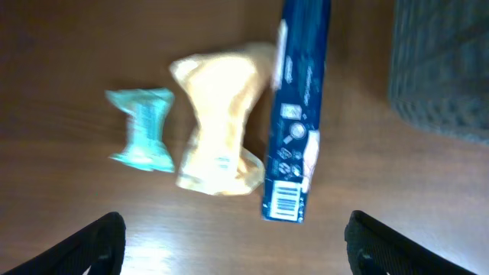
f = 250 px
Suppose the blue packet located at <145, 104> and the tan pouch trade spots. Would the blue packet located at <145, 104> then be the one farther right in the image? Yes.
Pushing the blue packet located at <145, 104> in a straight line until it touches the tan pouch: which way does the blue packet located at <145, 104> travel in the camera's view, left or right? Right.
